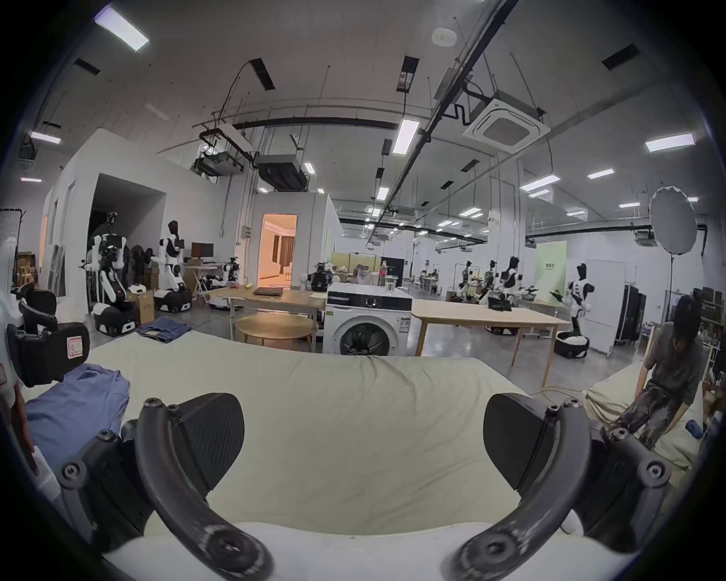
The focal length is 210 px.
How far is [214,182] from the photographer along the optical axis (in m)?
4.820

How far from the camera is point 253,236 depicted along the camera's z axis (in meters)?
5.842

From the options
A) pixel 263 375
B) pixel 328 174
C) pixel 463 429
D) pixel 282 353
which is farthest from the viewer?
pixel 328 174

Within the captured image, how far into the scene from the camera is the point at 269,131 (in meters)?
4.992

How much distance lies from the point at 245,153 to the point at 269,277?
3703mm

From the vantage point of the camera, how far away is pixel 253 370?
0.758 metres

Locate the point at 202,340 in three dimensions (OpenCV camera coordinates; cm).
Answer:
(-84.6, 26.3, 91.2)

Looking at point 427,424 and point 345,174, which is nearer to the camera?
point 427,424

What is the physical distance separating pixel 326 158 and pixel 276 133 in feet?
7.018

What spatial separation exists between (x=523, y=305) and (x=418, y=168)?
6189 mm

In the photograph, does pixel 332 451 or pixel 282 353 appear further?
pixel 282 353

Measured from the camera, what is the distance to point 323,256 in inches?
259.70

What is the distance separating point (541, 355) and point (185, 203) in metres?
7.728

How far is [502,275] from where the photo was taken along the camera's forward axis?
146.27 inches

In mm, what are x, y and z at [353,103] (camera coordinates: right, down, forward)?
(-195, -3772, 3250)

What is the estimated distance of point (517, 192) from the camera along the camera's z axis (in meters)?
5.193

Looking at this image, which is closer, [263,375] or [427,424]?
[427,424]

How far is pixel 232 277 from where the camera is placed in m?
3.396

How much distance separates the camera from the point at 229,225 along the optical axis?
510.0 centimetres

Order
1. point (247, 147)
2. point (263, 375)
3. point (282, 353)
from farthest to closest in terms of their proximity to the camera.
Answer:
point (247, 147) > point (282, 353) > point (263, 375)

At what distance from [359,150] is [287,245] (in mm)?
4257

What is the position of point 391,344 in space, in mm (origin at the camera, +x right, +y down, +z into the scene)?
(197, 368, 1448)

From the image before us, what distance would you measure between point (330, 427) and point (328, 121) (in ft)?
14.081
